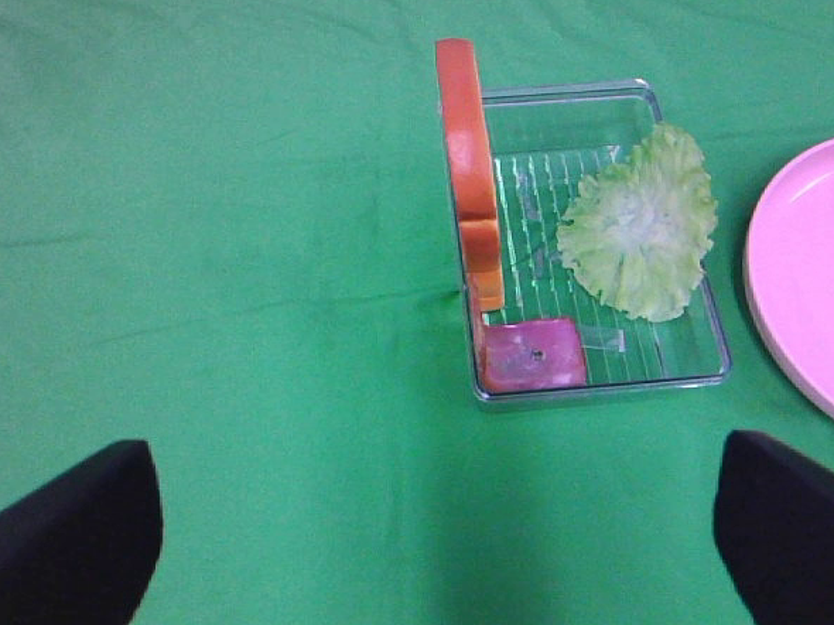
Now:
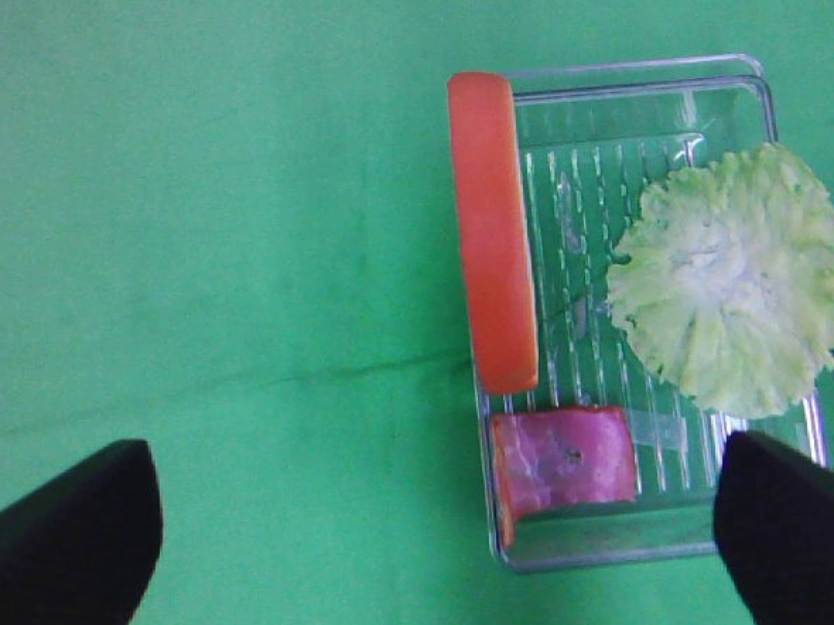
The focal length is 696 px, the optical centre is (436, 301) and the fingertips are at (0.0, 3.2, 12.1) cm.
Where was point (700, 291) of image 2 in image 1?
[625, 241]
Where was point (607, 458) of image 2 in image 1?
[562, 354]
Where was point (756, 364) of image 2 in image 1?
[668, 277]
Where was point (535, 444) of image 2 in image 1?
[507, 348]
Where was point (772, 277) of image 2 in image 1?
[670, 213]
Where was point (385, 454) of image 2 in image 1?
[390, 353]
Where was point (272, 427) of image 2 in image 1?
[304, 336]
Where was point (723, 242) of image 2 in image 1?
[638, 205]
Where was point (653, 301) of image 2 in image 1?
[592, 249]
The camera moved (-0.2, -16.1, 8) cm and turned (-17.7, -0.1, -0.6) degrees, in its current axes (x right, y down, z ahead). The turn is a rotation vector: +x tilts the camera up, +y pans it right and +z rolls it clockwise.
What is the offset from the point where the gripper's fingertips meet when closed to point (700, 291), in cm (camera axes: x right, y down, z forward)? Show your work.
In image 1: (625, 241)
Lens distortion: small
Without the rotation = (625, 241) rotated by (17.7, 0.1, 0.6) degrees = (643, 13)
Parallax in y = 13 − 291 = -278 px
Pixels from centre = 13 − 301 = -288 px
Depth = (focal length × move down − pixels from centre × move ahead) ÷ parallax = (696 × (-16.1) − (-288) × 8) ÷ (-278) = (-11205.6 − (-2304)) ÷ (-278) = -8901.6 ÷ (-278) = 32.0 cm
Right of the camera ≈ 12.0 cm
Down from the camera ≈ -0.4 cm
Offset = (right, down, depth) − fingertips = (12.0, -0.4, 32.0) − (0.0, 3.2, 12.1) = (12.0, -3.6, 19.9) cm
If I closed now, would that point be between the fingertips? no
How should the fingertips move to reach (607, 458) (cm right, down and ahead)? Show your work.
In image 1: (562, 354)
Lens distortion: small
Without the rotation = (562, 354) rotated by (17.7, 0.1, 0.6) degrees = (567, 137)
Parallax in y = 137 − 458 = -321 px
Pixels from centre = 137 − 301 = -164 px
Depth = (focal length × move down − pixels from centre × move ahead) ÷ parallax = (696 × (-16.1) − (-164) × 8) ÷ (-321) = (-11205.6 − (-1312)) ÷ (-321) = -9893.6 ÷ (-321) = 30.8 cm
Right of the camera = (x − centre x) × depth ÷ focal length = (607 − 436) × 30.8 ÷ 696 = 7.6 cm
Down from the camera = (y − centre y) × depth ÷ focal length = (458 − 301) × 30.8 ÷ 696 = 6.9 cm
Offset = (right, down, depth) − fingertips = (7.6, 6.9, 30.8) − (0.0, 3.2, 12.1) = (7.6, 3.7, 18.7) cm
If I closed now, would that point be between the fingertips? no
